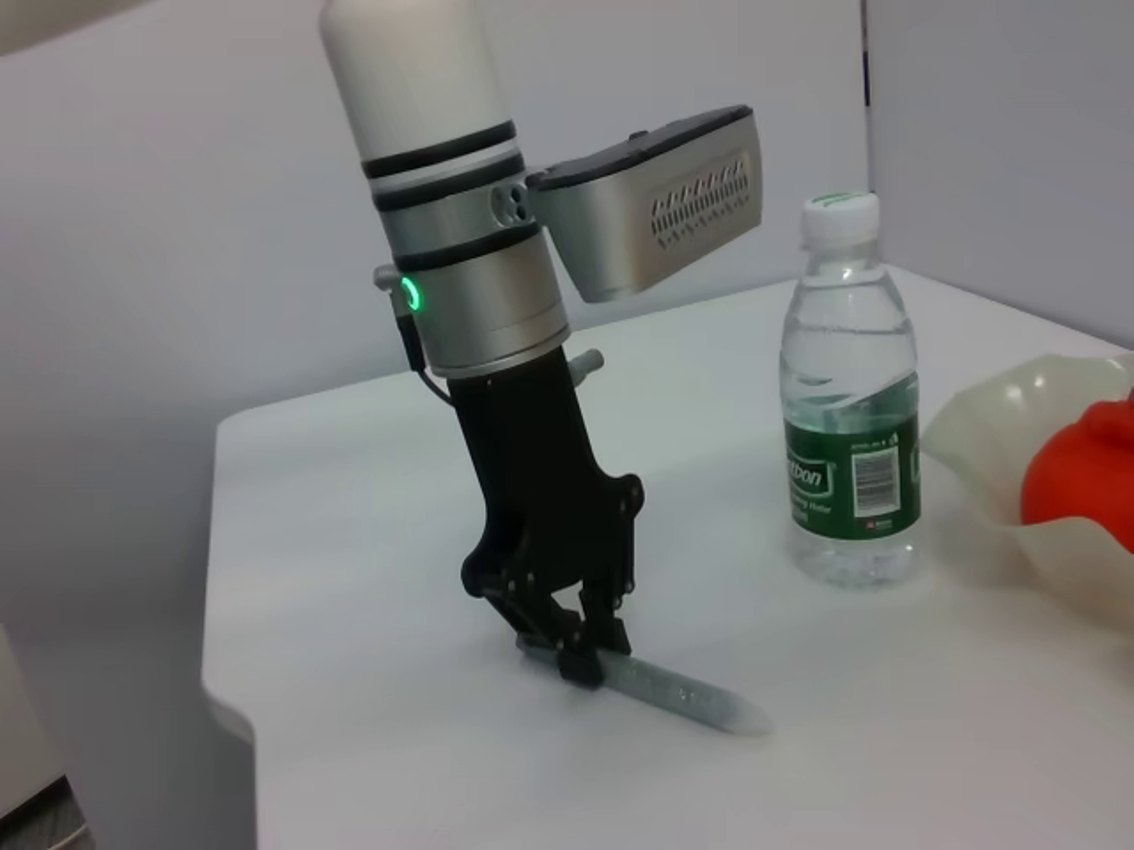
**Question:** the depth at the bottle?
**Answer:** approximately 46.5 cm

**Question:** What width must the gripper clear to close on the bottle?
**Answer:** approximately 5.9 cm

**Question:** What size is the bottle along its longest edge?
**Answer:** approximately 17.7 cm

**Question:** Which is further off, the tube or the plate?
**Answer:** the plate

